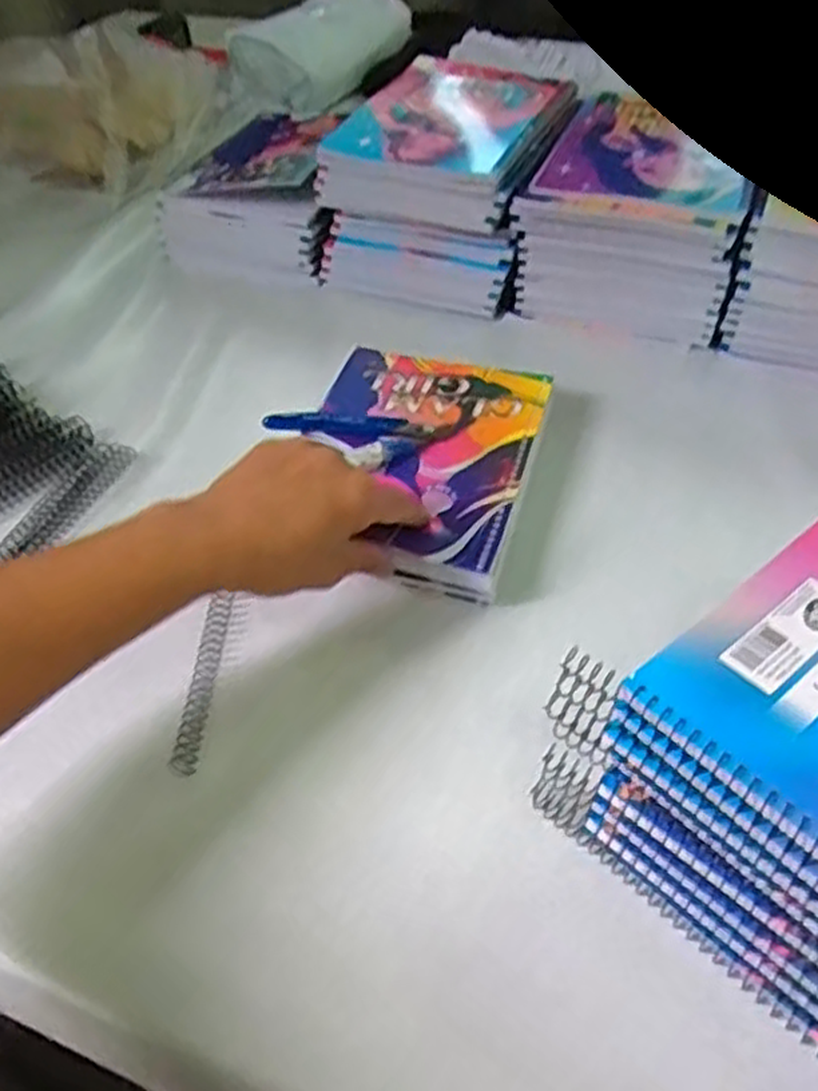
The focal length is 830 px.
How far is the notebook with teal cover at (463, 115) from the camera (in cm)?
67.2
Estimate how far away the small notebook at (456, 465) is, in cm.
52.8
